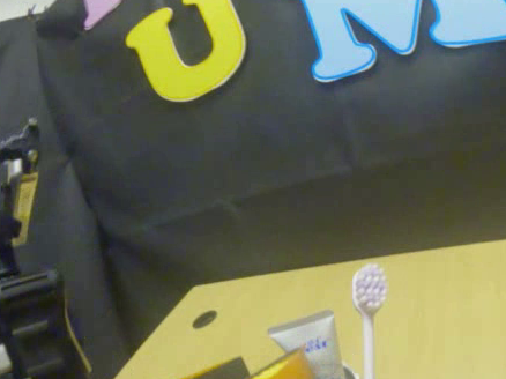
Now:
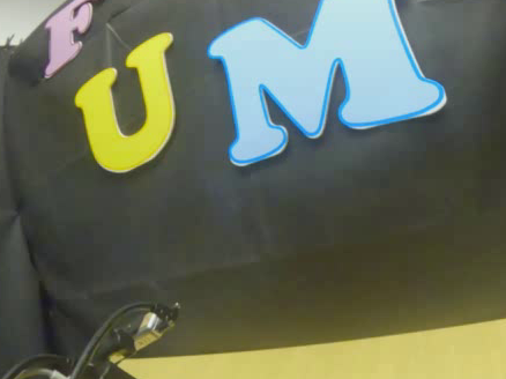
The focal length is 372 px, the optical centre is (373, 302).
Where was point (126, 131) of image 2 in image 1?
[190, 62]
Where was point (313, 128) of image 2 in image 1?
[404, 46]
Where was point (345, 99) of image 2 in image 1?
[436, 21]
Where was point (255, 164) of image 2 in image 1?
[342, 80]
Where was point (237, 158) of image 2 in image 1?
[321, 75]
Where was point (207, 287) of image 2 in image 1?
[290, 204]
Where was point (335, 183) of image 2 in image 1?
[428, 97]
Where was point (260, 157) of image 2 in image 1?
[347, 73]
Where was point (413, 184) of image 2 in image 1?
[505, 100]
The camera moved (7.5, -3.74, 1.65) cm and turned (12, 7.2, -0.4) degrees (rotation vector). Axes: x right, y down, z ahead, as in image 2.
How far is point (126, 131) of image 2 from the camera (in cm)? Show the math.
Match in image 1: (190, 62)
Lens distortion: too large to triangulate
Depth ≈ 56.1 cm
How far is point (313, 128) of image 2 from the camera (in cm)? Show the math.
Match in image 1: (404, 46)
Lens distortion: too large to triangulate
Depth ≈ 48.5 cm
